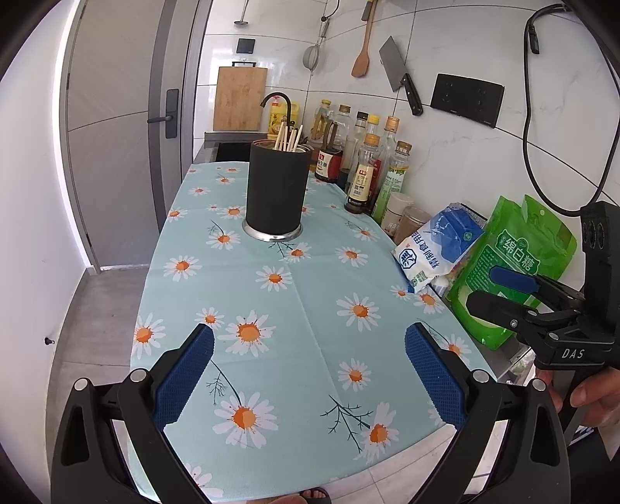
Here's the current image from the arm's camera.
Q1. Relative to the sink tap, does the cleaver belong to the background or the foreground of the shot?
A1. the foreground

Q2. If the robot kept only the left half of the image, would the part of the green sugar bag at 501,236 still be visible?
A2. no

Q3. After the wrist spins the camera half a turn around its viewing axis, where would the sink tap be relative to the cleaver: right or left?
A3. right

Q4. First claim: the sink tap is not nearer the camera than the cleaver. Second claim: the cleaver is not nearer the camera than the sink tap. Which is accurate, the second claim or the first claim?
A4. the first claim

